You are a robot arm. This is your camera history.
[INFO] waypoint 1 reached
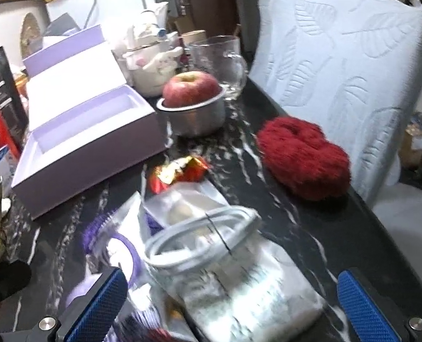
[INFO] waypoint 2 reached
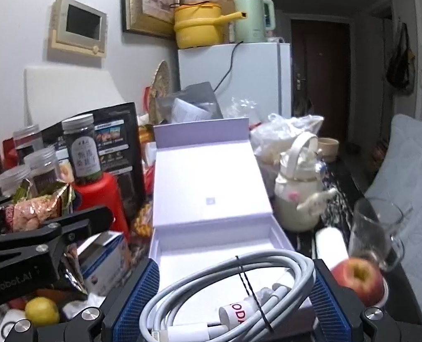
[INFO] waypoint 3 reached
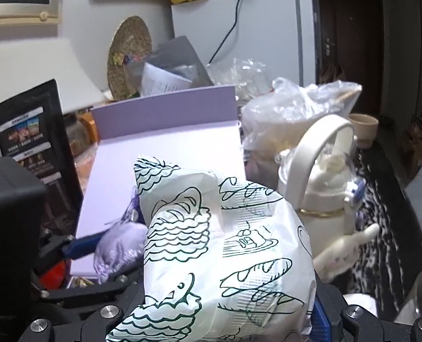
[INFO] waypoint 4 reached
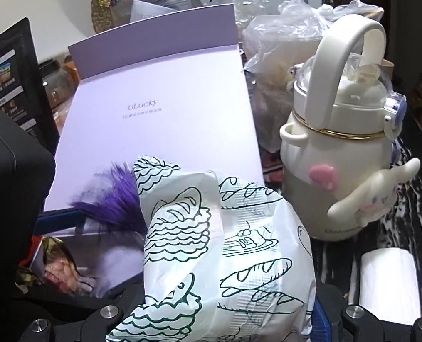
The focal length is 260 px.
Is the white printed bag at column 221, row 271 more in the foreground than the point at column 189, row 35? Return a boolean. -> true
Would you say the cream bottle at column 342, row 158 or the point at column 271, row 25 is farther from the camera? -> the point at column 271, row 25
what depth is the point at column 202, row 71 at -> 27.2 cm
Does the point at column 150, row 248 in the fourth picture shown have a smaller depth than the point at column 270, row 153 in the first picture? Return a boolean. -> true
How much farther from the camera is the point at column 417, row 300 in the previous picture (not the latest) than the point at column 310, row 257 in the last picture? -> 4.1 cm
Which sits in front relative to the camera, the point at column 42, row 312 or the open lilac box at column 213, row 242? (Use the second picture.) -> the point at column 42, row 312
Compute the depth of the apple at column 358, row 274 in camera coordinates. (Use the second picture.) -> 25.9 cm
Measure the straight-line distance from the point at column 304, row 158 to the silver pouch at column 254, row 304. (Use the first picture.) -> 13.3 cm
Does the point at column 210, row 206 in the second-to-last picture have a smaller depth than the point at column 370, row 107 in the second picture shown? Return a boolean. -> true
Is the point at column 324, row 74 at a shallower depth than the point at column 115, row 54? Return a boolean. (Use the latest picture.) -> true
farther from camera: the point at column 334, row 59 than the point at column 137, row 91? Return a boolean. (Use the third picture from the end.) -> true
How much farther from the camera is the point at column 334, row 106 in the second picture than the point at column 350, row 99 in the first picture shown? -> 312.0 cm
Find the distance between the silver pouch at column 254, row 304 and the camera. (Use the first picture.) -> 11.6 cm
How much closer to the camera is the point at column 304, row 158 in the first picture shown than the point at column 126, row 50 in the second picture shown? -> 62.9 cm
